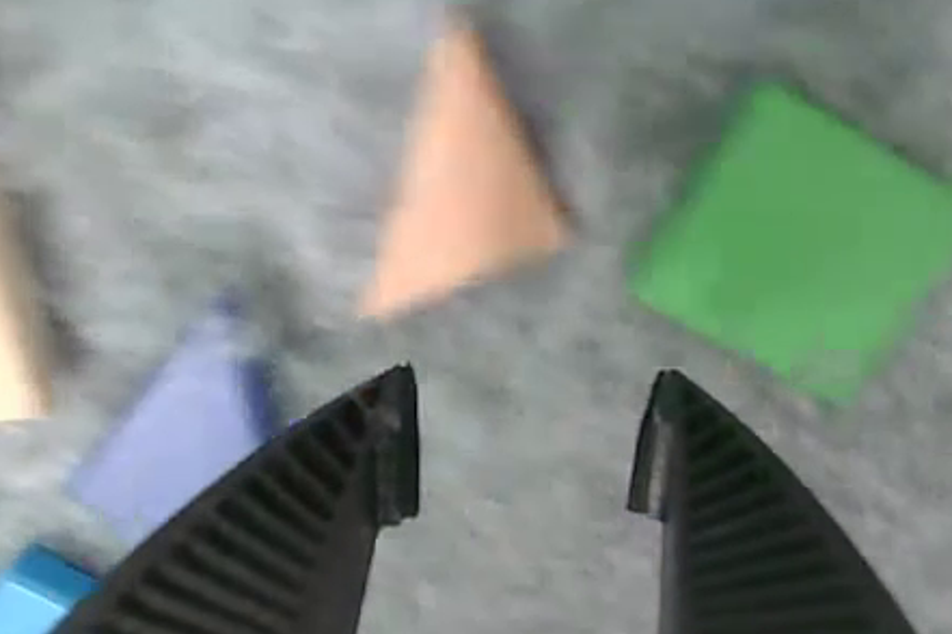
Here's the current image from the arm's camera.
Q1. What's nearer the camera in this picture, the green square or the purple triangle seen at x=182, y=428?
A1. The green square.

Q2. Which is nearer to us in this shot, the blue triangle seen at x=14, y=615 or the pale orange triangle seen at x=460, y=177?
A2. The pale orange triangle.

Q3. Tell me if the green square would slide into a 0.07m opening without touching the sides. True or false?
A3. True.

